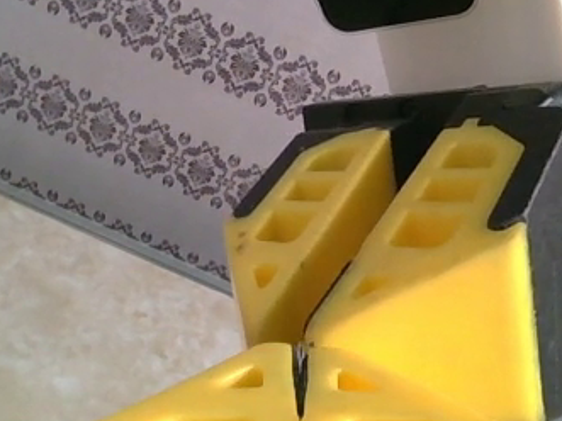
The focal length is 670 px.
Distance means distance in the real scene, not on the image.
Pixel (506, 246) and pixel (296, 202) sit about 0.046 m from each other.
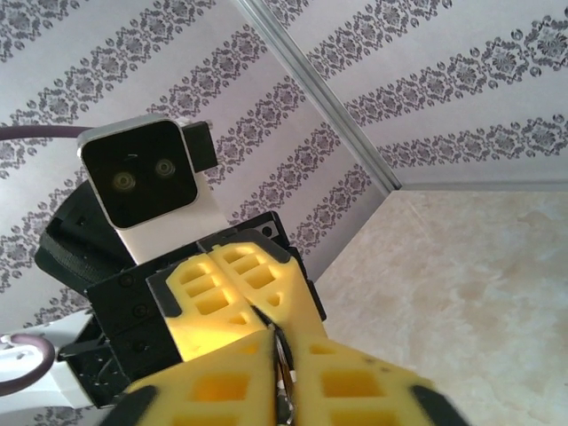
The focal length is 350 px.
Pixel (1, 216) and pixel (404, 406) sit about 0.756 m from each other.
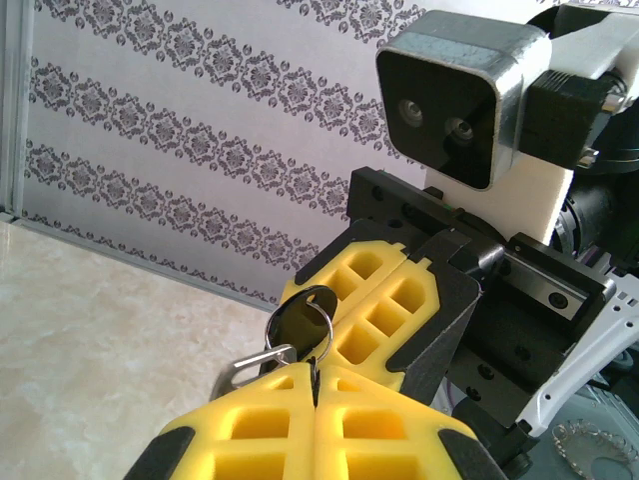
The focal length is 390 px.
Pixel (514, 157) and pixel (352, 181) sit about 0.069 m from each other.
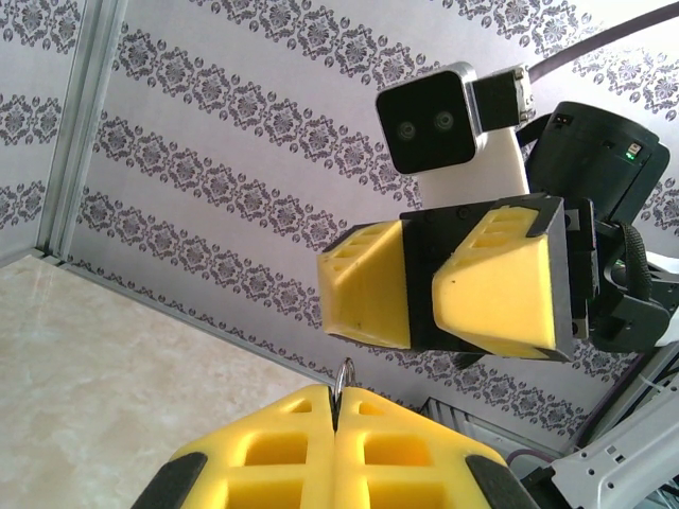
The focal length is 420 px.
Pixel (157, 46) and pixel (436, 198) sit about 0.591 m from each other.
